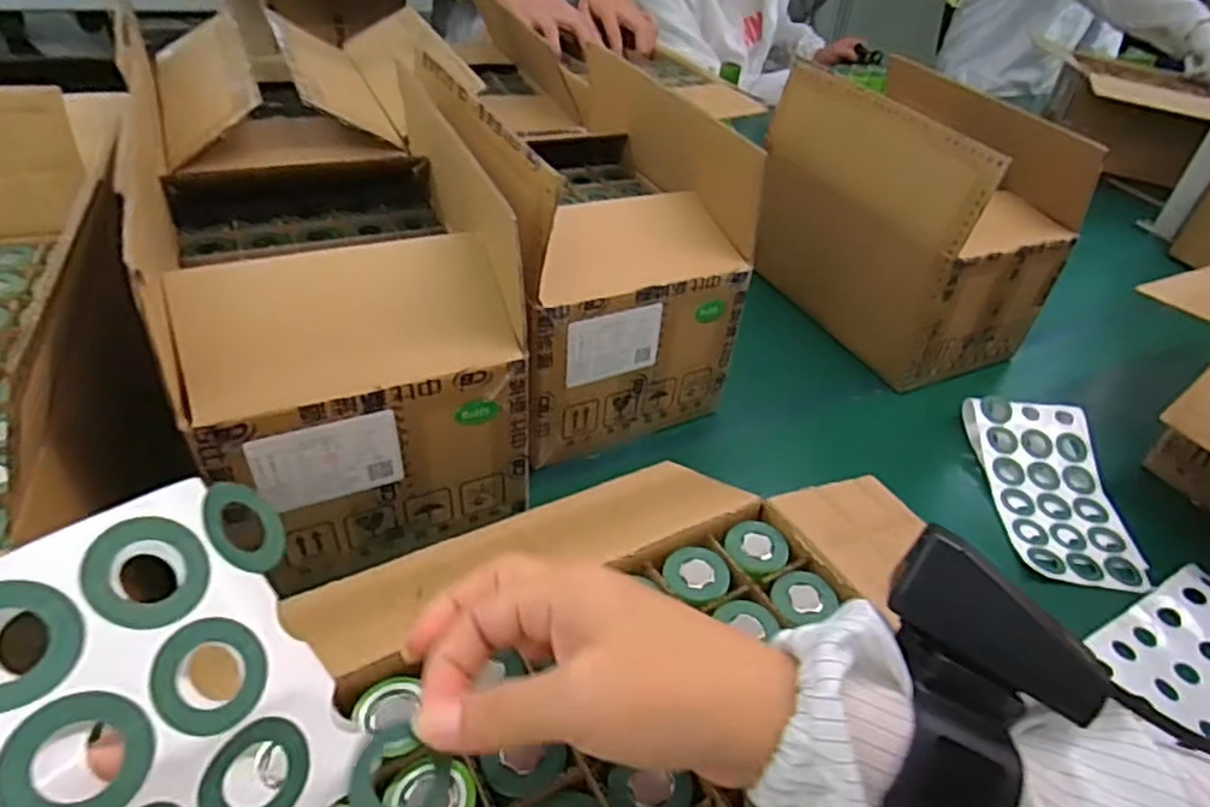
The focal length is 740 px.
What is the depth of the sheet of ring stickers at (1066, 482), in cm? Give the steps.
Opposite edges: (964, 400), (1149, 590)
Physical size: about 23.6 cm
Apparent size = sqrt((1149 - 964)^2 + (590 - 400)^2) = 265 px
Distance from the camera = focal length * physical size / apparent size = 740 * 23.6 / 265 = 65.9 cm
